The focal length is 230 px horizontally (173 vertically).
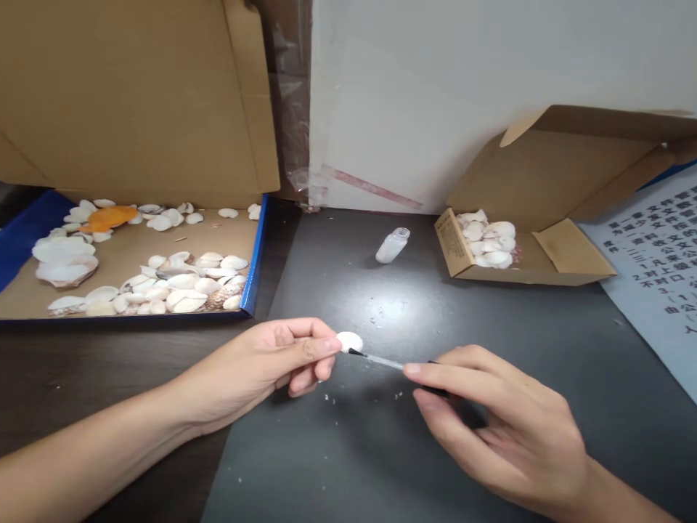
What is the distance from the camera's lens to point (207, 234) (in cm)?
28.4

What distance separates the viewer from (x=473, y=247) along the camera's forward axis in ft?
0.899

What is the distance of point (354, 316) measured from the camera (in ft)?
0.812

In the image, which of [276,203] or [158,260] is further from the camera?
[276,203]

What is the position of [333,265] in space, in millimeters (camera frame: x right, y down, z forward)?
(-19, 6, 285)

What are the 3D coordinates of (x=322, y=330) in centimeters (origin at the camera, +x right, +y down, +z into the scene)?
(-2.2, 7.5, 18.7)

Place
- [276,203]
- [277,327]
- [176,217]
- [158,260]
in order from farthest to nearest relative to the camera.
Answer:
[276,203], [176,217], [158,260], [277,327]

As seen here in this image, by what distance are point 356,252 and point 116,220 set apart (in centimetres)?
31.1

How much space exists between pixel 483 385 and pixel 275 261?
237mm

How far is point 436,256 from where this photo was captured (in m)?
0.324

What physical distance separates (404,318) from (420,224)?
0.196 m

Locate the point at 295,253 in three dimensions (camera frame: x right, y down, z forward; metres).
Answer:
(-0.069, -0.014, 0.290)

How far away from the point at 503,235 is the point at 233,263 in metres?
0.302

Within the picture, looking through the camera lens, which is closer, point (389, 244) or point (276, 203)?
point (389, 244)

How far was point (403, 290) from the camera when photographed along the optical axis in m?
0.279

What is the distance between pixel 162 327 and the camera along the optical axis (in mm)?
218

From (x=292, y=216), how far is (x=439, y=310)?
253mm

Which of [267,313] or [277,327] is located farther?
[267,313]

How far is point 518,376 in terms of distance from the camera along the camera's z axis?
0.454 feet

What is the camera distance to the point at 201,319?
22.8 cm

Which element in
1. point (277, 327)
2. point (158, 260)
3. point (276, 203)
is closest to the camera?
point (277, 327)

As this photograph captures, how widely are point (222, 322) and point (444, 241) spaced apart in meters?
0.302

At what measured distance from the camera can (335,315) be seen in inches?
9.60
